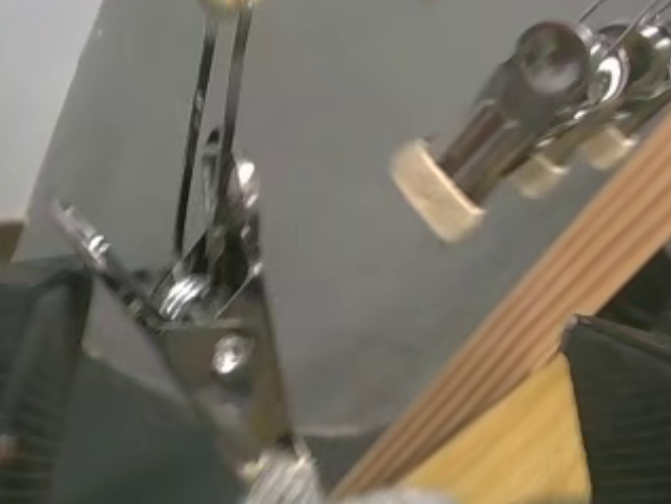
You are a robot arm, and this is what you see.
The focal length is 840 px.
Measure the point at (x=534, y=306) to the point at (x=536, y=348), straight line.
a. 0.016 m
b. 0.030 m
b
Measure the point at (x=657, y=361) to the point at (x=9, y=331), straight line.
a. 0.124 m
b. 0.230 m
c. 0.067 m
c
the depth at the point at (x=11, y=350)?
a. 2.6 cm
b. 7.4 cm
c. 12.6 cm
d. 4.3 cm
b
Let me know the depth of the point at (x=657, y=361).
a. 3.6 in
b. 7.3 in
a
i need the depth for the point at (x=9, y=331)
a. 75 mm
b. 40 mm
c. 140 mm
a
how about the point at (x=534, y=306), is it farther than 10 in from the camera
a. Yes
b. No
a
